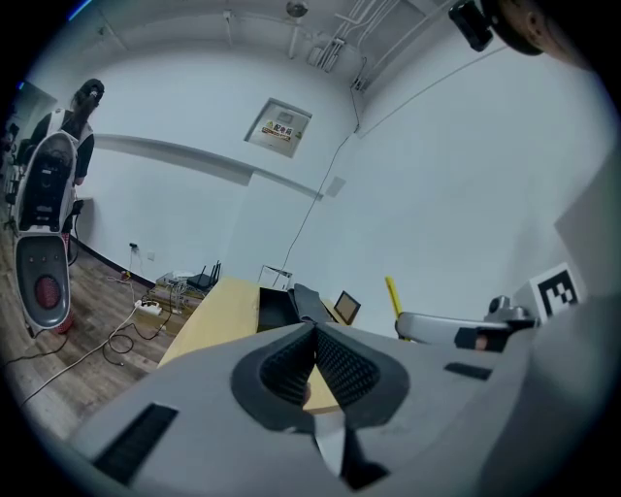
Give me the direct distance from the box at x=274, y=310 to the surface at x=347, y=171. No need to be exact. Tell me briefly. Around 121 cm, point to point.
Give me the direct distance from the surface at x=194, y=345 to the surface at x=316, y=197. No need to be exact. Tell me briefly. Around 130 cm, point to point.
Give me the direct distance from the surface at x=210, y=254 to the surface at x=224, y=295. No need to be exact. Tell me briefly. Around 95 cm, point to point.
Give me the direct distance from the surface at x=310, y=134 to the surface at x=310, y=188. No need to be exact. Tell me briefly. Around 54 cm, point to point.
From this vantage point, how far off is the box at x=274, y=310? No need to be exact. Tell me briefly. 53 cm.
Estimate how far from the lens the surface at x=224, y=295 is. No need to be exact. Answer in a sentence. I'd say 49 cm.
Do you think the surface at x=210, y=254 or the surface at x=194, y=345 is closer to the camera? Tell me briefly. The surface at x=194, y=345, I think.
